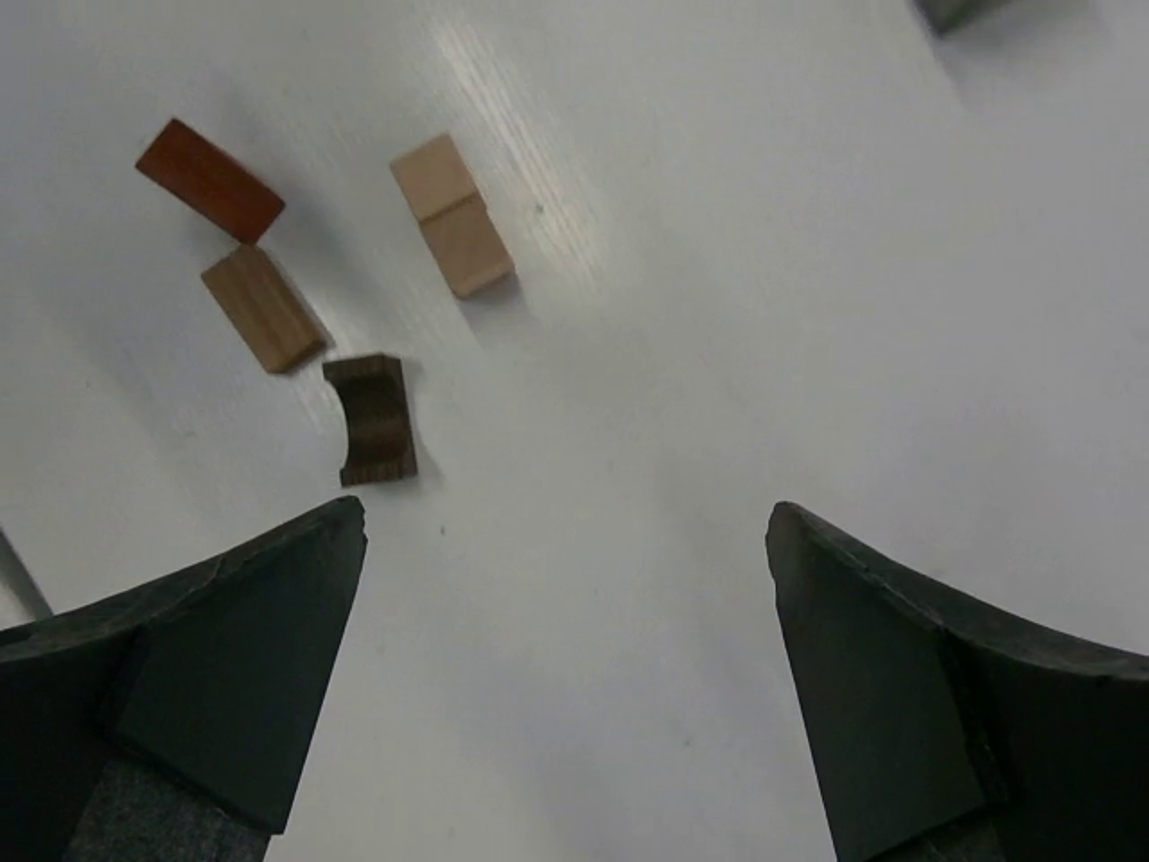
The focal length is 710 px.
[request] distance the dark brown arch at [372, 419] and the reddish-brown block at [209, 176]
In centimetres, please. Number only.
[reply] 13.6
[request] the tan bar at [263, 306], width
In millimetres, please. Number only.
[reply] 33
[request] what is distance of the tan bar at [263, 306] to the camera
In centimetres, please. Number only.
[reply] 33.8
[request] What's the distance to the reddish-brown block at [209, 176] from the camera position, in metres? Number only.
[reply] 0.328
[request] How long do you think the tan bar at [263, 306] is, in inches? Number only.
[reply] 2.4
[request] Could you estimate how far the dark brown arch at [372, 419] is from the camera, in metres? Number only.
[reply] 0.336
